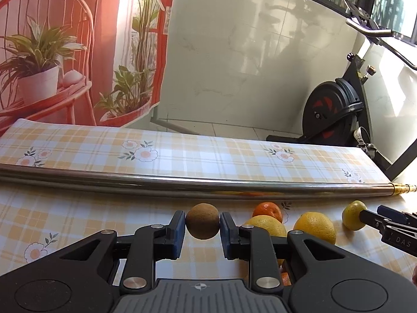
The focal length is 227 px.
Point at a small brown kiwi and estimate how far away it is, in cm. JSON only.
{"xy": [202, 221], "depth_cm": 14.1}
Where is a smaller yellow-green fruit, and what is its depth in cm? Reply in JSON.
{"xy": [353, 215], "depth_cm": 28.0}
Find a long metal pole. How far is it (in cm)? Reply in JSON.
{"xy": [174, 184], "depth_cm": 28.7}
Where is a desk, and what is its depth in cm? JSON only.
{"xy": [90, 209], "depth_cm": 25.8}
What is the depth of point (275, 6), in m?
1.04
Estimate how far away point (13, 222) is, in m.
0.21
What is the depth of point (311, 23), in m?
1.11
